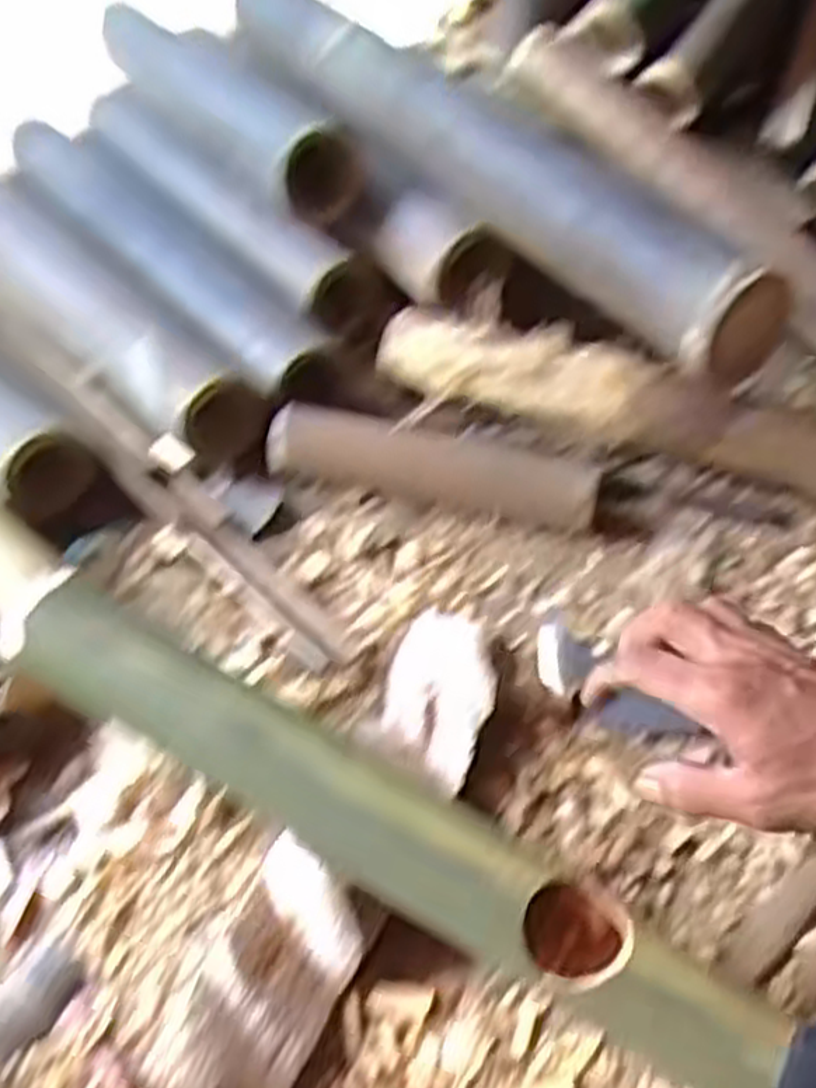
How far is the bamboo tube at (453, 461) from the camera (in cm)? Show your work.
Edge pixels: (267, 434), (597, 499)
Real size ~ 24.4 cm
Size in the image = sqrt((597 - 267)**2 + (499 - 434)**2) = 336 px
Focal length ~ 1070 px
Depth = focal length * real size / size in the image = 1070 * 24.4 / 336 = 77.7 cm
